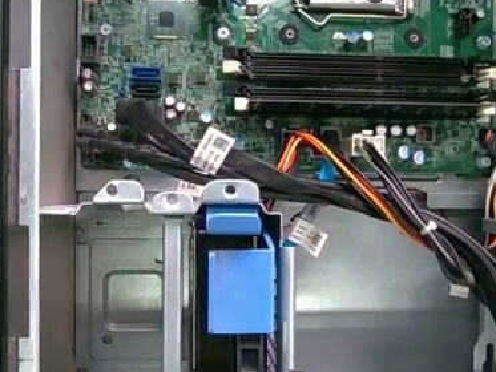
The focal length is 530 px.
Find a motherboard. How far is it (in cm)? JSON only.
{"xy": [269, 7], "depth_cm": 30.5}
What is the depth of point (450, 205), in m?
0.32
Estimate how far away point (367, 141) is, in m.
0.28
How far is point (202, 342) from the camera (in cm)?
16.7
